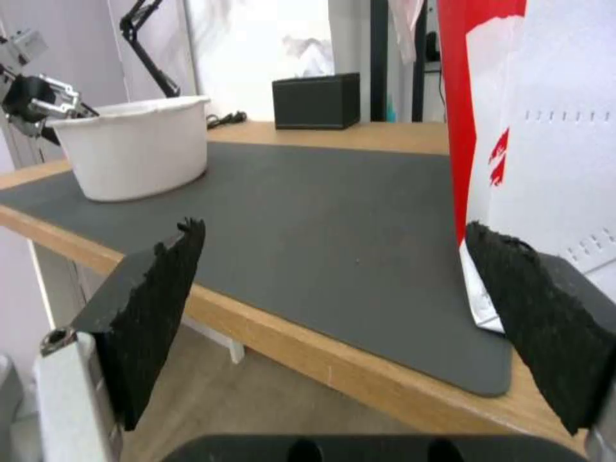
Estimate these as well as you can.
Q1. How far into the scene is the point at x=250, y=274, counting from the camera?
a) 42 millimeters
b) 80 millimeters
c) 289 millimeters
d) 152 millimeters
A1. c

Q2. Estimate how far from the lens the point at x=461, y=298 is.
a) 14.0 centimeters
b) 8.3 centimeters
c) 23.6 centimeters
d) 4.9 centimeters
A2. c

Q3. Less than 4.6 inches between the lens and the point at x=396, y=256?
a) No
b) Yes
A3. a

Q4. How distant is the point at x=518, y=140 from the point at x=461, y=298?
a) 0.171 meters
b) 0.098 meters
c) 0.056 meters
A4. b

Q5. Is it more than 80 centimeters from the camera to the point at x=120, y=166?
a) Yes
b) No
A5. b

